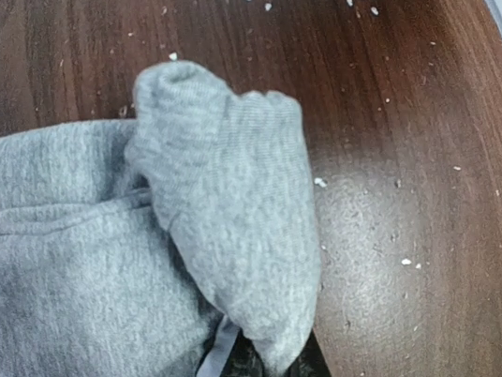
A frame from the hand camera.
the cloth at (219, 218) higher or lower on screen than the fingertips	higher
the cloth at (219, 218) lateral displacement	12 millimetres to the left
